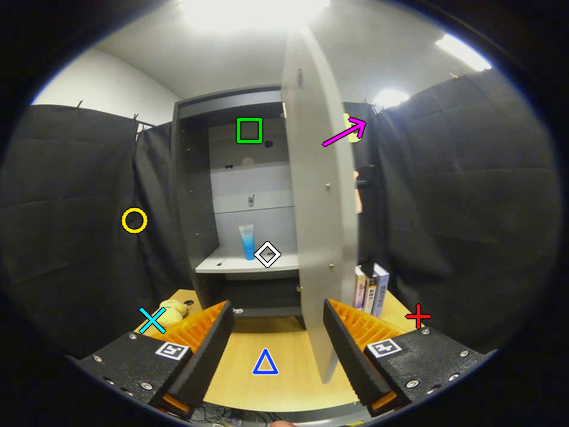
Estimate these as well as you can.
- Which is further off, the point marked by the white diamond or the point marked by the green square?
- The point marked by the green square.
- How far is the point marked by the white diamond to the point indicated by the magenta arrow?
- 116.1 cm.
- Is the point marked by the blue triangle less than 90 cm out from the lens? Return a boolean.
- True
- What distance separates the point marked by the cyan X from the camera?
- 57.9 cm.
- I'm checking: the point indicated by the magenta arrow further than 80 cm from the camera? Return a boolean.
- True
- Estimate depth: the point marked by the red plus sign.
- 76.8 cm.
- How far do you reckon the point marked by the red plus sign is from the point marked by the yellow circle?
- 183.2 cm.
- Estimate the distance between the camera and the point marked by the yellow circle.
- 93.8 cm.
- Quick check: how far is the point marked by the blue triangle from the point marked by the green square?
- 100.7 cm.
